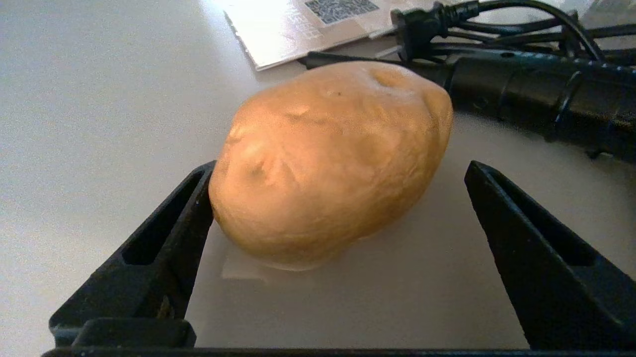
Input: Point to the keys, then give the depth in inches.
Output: No keys in view, so I can't say.
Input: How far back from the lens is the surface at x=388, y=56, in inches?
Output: 7.6 in
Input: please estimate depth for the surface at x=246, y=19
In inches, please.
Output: 8.6 in
